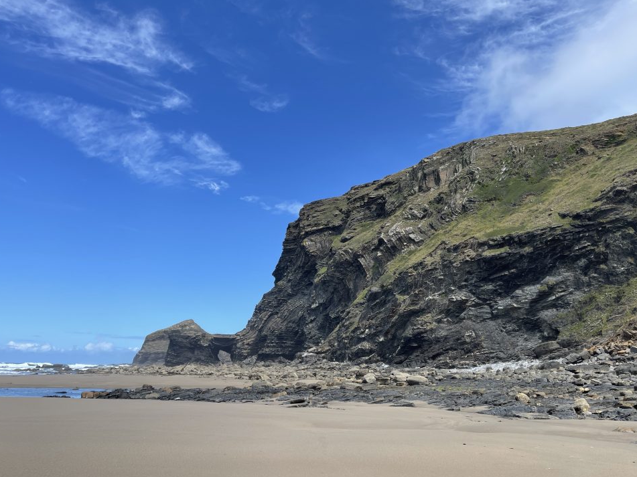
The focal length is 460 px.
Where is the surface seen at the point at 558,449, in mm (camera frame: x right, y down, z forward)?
(3802, 3345, 7302)

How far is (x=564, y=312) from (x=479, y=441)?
117 ft

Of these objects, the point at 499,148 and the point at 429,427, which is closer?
the point at 429,427

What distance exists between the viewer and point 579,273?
40664 millimetres

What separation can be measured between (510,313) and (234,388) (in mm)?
26687

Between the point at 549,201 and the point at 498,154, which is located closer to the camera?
the point at 549,201

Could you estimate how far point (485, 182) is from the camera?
215ft

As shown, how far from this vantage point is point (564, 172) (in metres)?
58.6

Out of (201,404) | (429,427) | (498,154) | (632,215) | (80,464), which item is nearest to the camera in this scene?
(80,464)

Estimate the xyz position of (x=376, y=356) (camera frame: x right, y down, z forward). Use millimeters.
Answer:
(6276, 12740, 49727)

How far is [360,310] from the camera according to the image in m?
59.2

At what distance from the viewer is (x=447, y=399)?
17358 millimetres

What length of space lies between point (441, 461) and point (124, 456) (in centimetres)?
468

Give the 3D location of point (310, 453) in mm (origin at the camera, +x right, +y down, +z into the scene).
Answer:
(-124, 3399, 7321)

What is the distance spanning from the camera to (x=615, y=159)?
5260 centimetres

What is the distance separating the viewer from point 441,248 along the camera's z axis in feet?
174

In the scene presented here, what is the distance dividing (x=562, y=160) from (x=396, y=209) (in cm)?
2662

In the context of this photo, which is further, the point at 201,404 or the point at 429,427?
the point at 201,404

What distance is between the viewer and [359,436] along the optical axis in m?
9.24

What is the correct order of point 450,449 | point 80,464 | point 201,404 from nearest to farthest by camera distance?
point 80,464
point 450,449
point 201,404

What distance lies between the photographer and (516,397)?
15.3m

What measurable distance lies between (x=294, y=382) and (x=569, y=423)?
2218 cm

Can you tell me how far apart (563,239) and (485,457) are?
42219 millimetres
